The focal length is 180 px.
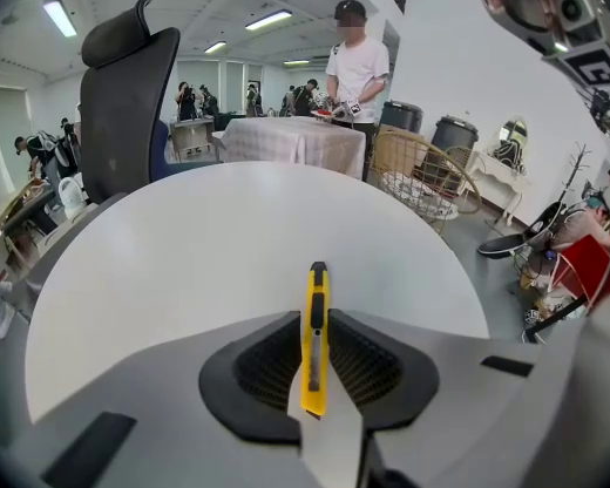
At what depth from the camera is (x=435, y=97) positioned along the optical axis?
181.4cm

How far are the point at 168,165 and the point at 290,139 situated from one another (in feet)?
2.674

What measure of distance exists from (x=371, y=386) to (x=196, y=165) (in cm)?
117.8

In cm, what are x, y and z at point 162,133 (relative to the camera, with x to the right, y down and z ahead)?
(-79.7, -58.8, 72.0)

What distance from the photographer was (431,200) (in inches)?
29.12

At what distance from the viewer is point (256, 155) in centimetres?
82.4

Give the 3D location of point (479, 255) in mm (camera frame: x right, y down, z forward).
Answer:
(1684, 145, 1281)

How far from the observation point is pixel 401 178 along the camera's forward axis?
85.9 cm

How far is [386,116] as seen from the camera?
204.6cm

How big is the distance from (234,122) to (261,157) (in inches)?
13.43

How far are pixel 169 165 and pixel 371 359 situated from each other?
1.281 metres

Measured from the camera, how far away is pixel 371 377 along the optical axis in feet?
0.230

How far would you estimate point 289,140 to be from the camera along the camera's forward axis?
2.113 ft

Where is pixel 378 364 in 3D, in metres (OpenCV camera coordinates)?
(0.031, 0.053, 0.066)

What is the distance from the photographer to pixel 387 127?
6.656 feet

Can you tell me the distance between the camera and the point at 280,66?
3852 mm

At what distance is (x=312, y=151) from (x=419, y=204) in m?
0.540
